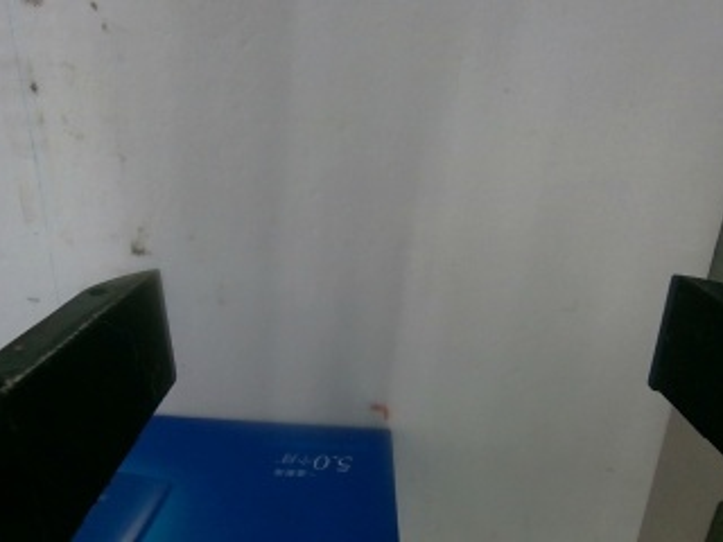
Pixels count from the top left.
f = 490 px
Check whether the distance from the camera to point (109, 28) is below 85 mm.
nope
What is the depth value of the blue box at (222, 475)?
about 203 mm
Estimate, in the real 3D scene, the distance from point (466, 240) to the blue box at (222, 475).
about 144 mm
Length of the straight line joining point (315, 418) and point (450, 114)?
about 155 mm
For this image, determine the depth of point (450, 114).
about 199 mm
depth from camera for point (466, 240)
about 215 mm
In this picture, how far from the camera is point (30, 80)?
about 196 mm
